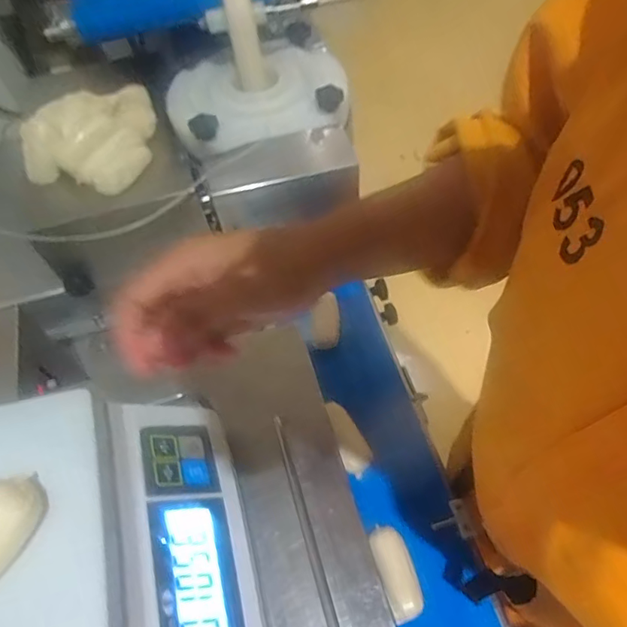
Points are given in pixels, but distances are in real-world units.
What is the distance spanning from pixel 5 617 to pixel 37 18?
1105 millimetres

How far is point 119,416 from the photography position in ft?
1.265

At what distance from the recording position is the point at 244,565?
1.237 ft

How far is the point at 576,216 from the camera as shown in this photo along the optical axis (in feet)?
0.737

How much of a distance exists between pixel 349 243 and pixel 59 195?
0.541 metres

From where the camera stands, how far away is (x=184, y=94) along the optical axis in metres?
0.759

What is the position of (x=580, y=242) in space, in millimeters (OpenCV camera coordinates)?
(117, -30, 218)

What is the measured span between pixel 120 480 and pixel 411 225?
0.282m

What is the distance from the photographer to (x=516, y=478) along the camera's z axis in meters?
0.247

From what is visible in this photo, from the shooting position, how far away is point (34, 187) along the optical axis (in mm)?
713

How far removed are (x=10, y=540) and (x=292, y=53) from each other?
77.6cm

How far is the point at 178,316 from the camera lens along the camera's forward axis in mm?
270

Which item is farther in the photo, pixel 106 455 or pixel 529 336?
pixel 106 455

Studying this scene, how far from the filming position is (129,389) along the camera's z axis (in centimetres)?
76.4

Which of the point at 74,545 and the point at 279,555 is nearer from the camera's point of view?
the point at 74,545

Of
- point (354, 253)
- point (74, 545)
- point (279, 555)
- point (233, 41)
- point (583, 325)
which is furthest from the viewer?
point (233, 41)

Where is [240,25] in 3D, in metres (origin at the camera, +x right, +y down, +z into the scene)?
(-0.100, -0.400, 0.775)

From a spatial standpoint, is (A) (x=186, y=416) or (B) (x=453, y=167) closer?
(B) (x=453, y=167)

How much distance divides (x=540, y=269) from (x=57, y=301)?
728 millimetres

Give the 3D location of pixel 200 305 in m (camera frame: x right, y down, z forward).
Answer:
(-0.059, -0.002, 0.272)

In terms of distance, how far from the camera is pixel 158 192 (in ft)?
2.317

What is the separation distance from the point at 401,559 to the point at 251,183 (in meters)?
0.494

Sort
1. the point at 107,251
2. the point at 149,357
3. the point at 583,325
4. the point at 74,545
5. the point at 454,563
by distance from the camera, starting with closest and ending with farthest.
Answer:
the point at 583,325
the point at 149,357
the point at 74,545
the point at 454,563
the point at 107,251
